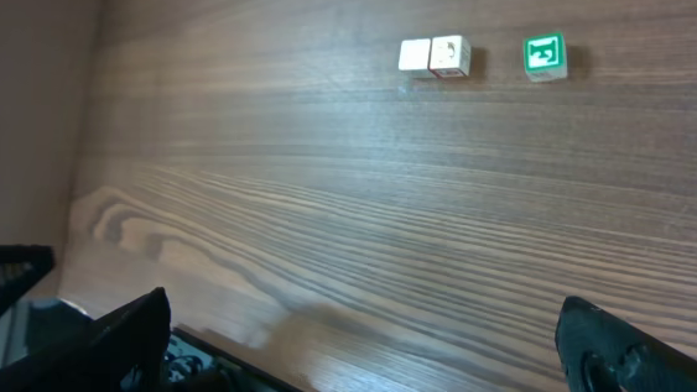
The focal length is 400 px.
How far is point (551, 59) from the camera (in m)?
0.324
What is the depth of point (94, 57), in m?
0.821
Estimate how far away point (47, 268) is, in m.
0.253
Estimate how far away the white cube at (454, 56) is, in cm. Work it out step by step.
Physical size ≈ 3.6 cm
Edges: (431, 56), (469, 56)
Size in pixels = 469 − 431 = 38 px
Distance from the camera = focal length × physical size ÷ size in pixels = 400 × 3.6 ÷ 38 = 37.9 cm
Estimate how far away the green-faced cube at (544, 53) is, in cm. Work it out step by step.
Physical size ≈ 3.7 cm
Edges: (542, 36), (548, 81)
Size in pixels = √((548 − 542)² + (81 − 36)²) = 45 px
Distance from the camera = focal length × physical size ÷ size in pixels = 400 × 3.7 ÷ 45 = 32.9 cm
